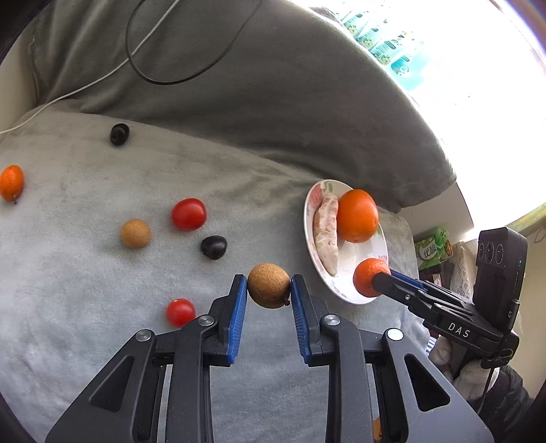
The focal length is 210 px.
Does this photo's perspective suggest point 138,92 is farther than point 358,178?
No

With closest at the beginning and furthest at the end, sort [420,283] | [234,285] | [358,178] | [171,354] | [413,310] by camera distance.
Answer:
[171,354]
[234,285]
[413,310]
[420,283]
[358,178]

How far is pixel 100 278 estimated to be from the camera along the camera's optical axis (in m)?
0.132

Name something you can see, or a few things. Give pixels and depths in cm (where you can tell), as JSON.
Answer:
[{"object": "brown longan", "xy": [269, 286], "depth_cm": 11.4}, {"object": "kumquat", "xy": [12, 183]}]

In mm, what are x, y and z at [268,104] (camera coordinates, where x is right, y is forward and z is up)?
(-1, 233, 153)

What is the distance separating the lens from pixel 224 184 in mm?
230

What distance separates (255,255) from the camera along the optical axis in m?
0.221

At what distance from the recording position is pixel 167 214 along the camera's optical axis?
0.186 metres

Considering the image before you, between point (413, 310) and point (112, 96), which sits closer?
point (413, 310)

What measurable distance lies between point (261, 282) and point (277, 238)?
0.427ft

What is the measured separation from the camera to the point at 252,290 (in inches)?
4.62

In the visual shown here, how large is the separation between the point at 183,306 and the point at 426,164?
453mm

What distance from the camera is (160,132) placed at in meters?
0.208

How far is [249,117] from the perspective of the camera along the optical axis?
251mm

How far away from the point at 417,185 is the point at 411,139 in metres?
0.154

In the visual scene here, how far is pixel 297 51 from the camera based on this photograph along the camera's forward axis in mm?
165

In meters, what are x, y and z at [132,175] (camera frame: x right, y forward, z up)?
(-0.140, 0.177, 0.052)

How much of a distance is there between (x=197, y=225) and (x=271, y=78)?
18.3cm
